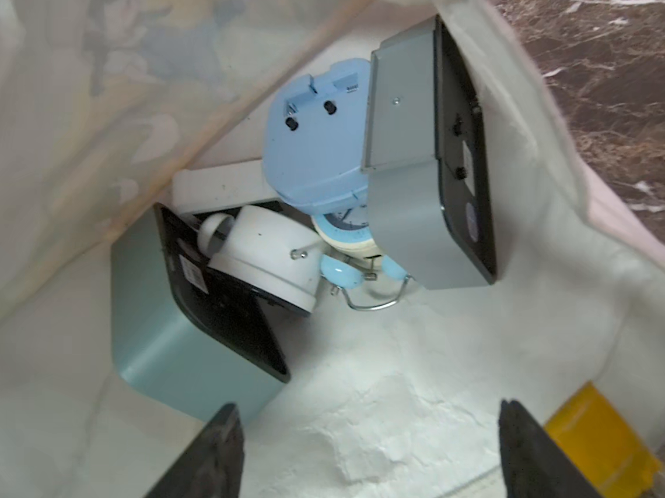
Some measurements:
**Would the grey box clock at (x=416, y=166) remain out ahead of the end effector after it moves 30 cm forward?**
no

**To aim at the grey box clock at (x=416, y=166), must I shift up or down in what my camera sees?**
In the gripper's camera frame, the direction toward the grey box clock at (x=416, y=166) is up.

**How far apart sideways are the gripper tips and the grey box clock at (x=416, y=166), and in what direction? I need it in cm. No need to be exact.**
To line the gripper up with the grey box clock at (x=416, y=166), it needs to move 2 cm to the right.

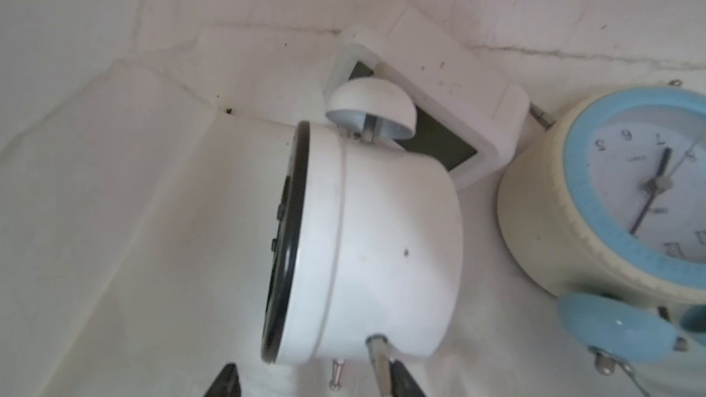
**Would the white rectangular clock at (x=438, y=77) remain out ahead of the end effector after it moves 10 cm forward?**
no

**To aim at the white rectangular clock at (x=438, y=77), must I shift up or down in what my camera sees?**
In the gripper's camera frame, the direction toward the white rectangular clock at (x=438, y=77) is up.

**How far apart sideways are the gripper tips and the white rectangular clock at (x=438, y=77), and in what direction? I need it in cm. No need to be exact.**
To line the gripper up with the white rectangular clock at (x=438, y=77), it needs to move 5 cm to the right.

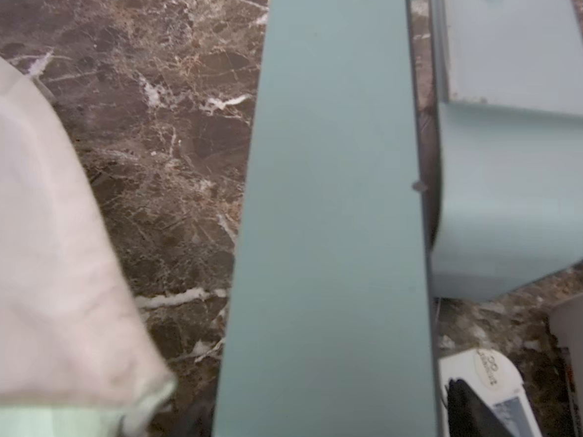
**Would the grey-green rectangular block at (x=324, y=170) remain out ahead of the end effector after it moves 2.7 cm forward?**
no

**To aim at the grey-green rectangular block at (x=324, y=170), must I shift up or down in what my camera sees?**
In the gripper's camera frame, the direction toward the grey-green rectangular block at (x=324, y=170) is up.

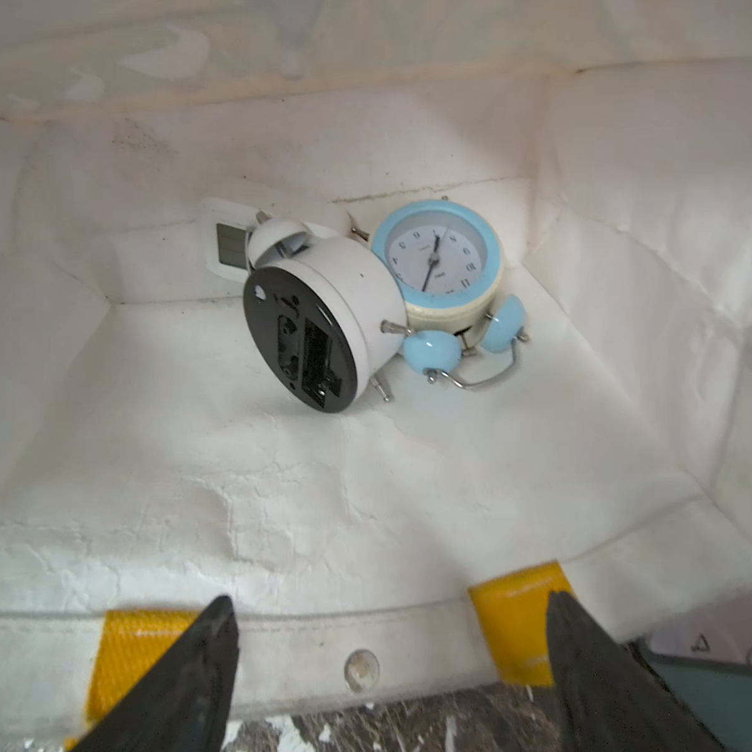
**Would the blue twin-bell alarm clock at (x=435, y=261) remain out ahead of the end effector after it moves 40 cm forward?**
no

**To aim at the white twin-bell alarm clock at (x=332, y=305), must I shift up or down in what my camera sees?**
In the gripper's camera frame, the direction toward the white twin-bell alarm clock at (x=332, y=305) is up.

